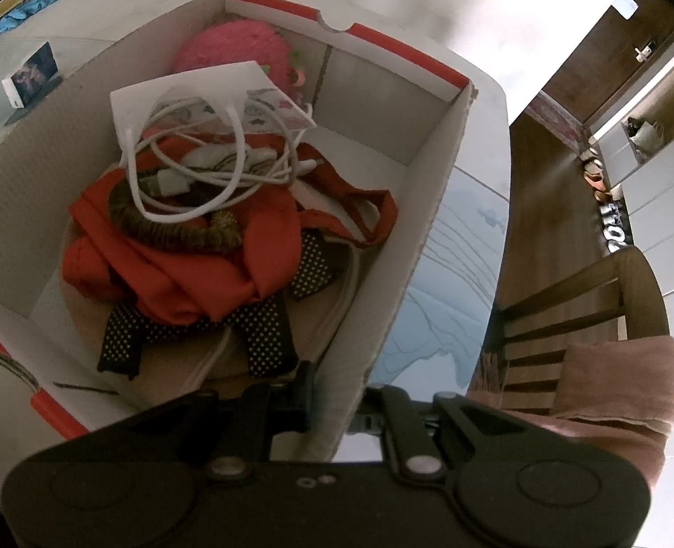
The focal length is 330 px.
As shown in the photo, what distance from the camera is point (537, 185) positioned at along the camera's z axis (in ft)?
4.978

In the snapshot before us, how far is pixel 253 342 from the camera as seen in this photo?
0.162 m

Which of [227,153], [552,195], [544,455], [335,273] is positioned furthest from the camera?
[552,195]

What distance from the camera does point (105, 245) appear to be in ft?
0.428

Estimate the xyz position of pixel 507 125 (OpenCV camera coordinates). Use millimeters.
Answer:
(230, -205, 373)

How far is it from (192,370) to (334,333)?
81 mm

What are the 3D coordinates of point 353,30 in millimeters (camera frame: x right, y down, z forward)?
(12, -174, 189)

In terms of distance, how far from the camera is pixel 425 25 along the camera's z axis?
0.886 m

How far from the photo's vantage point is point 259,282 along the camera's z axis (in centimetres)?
15.2

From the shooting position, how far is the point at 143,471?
4.6 centimetres

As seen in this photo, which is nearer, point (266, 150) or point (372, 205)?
point (266, 150)

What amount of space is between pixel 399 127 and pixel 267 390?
235mm

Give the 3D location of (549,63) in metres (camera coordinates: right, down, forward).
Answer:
(0.727, -0.739, 0.787)

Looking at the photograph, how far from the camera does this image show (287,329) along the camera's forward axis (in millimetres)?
167

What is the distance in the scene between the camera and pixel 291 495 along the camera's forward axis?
46 mm

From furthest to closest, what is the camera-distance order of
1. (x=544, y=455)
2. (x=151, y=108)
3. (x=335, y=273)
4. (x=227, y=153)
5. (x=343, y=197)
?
(x=343, y=197) → (x=335, y=273) → (x=227, y=153) → (x=151, y=108) → (x=544, y=455)

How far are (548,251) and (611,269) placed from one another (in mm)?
1102

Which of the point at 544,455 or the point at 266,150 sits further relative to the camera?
the point at 266,150

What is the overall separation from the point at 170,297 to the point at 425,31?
123.2 cm

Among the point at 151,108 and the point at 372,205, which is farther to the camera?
the point at 372,205

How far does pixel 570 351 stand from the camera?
43.8 centimetres

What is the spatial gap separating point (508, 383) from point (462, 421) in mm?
649
